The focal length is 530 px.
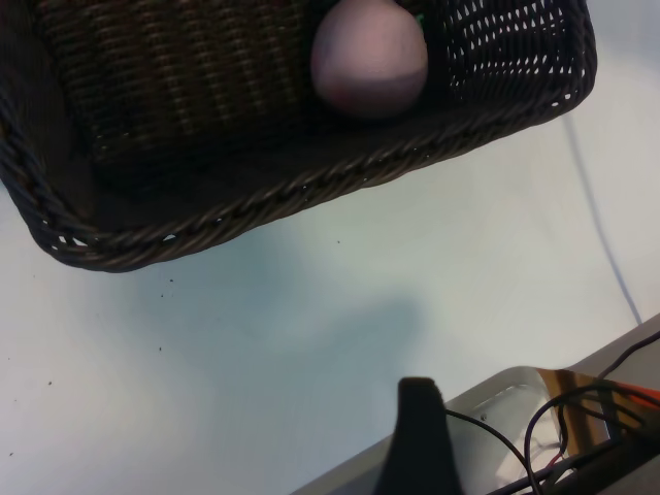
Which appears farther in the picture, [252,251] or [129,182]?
[252,251]

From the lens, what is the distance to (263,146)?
31.9 centimetres

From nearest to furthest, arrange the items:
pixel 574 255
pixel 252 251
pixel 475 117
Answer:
pixel 475 117 → pixel 252 251 → pixel 574 255

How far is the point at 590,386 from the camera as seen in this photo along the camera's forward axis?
1.431ft

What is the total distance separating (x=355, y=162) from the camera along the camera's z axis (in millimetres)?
257

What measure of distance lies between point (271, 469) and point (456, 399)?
0.464ft

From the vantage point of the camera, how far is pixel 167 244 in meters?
0.229

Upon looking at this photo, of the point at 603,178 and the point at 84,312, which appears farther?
the point at 603,178

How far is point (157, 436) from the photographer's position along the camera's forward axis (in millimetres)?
308

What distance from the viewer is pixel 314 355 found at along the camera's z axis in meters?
0.345

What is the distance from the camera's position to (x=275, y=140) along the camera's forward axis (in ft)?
1.057

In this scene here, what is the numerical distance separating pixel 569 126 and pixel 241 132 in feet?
0.872

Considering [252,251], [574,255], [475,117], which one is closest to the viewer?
[475,117]

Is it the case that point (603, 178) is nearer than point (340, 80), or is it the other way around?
point (340, 80)

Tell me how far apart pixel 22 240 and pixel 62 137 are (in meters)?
0.067

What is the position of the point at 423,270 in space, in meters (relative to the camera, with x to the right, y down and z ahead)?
(0.061, 0.027, 0.376)

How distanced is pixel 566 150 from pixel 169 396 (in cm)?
34.0

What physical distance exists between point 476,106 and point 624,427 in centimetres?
31.7

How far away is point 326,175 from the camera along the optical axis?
25.3 centimetres

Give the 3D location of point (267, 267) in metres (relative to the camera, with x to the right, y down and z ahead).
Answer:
(-0.043, 0.022, 0.334)

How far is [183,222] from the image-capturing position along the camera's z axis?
231 mm

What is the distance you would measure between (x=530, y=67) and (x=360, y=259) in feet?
0.520

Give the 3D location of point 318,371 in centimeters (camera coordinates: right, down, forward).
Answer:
(-1.2, 9.0, 34.5)
